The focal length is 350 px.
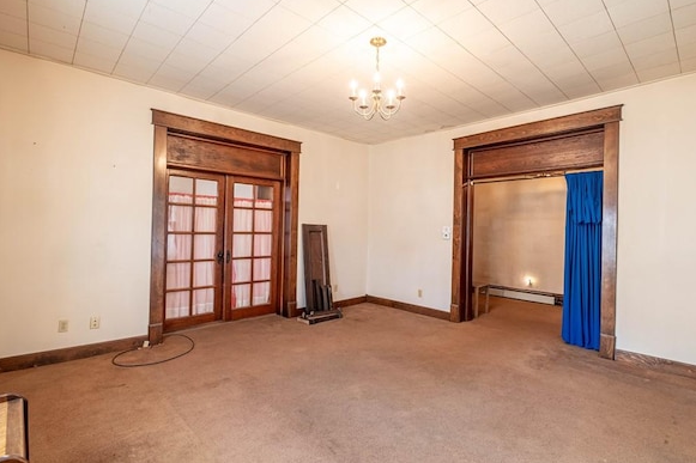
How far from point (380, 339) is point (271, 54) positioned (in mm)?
3360

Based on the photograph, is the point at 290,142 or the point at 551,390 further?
the point at 290,142

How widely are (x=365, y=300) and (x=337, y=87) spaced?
3.88 metres

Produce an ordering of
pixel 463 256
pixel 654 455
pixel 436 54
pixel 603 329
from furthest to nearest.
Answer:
pixel 463 256 > pixel 603 329 > pixel 436 54 > pixel 654 455

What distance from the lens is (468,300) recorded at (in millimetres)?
5225

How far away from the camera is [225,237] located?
486 cm

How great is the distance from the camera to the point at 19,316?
3.32m

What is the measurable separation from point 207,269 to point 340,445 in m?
3.28

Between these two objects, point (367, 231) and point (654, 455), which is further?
point (367, 231)

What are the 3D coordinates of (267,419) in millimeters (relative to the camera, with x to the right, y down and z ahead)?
(-569, 1342, 2487)

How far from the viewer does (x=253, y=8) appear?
8.27 feet

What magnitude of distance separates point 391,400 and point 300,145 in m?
3.92

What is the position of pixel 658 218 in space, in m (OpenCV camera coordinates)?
(3.15, -0.13, 3.42)

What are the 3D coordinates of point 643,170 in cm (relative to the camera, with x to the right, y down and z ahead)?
(308, -64, 352)

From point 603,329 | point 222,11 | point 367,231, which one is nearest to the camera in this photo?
point 222,11

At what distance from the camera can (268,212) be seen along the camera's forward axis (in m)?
5.35

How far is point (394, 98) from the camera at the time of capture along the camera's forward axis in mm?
3867

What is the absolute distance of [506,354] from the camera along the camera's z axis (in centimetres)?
380

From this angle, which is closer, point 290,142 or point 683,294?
point 683,294

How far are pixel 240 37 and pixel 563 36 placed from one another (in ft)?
8.64

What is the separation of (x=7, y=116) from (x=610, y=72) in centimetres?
567

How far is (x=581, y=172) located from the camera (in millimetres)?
4268

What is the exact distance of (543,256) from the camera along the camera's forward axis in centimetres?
658
